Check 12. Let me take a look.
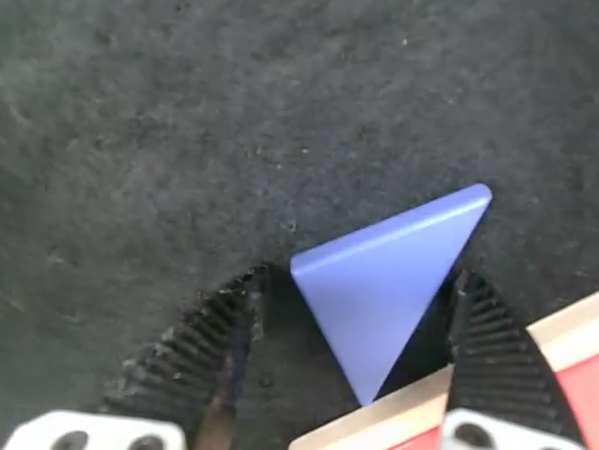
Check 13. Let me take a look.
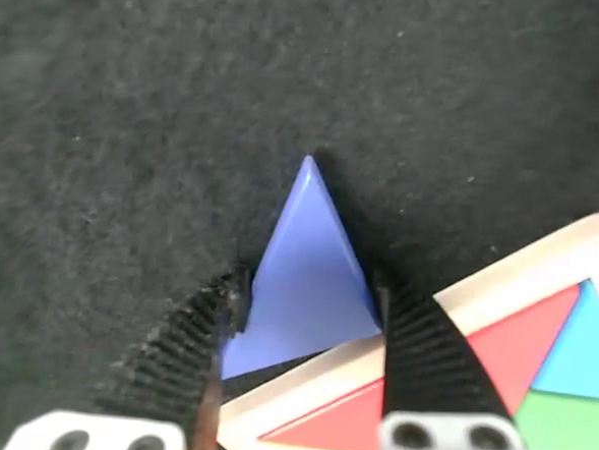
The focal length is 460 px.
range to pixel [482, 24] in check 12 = 4 inches
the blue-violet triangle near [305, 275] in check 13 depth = 4 inches
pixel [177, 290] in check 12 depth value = 5 inches
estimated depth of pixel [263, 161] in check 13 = 4 inches
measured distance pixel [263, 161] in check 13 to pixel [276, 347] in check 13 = 2 inches
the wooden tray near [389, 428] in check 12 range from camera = 5 inches
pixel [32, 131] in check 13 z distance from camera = 4 inches
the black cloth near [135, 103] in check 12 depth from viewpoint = 4 inches
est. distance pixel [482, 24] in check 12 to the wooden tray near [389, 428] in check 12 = 4 inches
